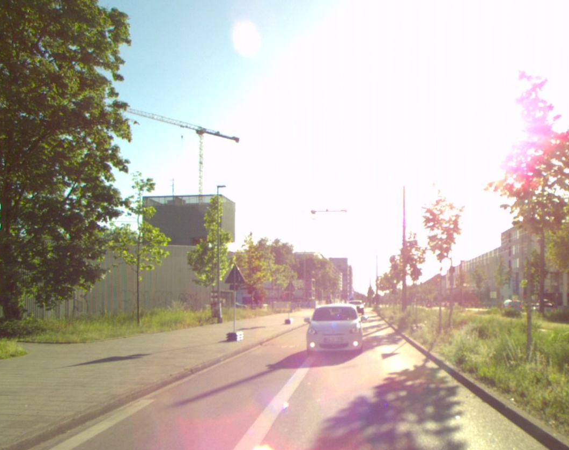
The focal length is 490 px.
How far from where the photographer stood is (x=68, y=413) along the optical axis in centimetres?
722

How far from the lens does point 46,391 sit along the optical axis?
352 inches

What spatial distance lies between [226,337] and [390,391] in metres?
13.5

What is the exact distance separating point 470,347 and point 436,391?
5.05 meters

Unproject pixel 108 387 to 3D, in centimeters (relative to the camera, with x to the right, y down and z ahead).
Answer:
(-325, 309, 929)

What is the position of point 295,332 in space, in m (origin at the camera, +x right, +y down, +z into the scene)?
(0.66, 5.78, 25.63)

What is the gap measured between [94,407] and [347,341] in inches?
321

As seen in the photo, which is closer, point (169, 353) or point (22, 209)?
point (169, 353)

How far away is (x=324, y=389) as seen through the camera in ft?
28.9

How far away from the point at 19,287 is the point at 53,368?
12.9 meters

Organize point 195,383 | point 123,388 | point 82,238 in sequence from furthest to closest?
point 82,238 > point 195,383 > point 123,388

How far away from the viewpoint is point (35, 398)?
8339 mm

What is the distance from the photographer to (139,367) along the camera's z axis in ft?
39.4

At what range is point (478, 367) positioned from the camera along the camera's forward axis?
959cm

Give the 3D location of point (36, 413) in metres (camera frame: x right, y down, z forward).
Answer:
(-3.57, 2.77, 7.27)

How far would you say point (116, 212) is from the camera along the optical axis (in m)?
23.4

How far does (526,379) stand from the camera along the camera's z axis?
7709mm

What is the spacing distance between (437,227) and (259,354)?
28.8 feet

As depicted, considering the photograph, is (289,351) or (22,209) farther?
(22,209)

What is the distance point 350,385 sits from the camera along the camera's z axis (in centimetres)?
912

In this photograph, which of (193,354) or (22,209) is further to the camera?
(22,209)

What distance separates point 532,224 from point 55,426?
29.0 feet

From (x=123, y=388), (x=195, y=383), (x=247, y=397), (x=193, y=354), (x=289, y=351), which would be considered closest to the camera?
(x=247, y=397)
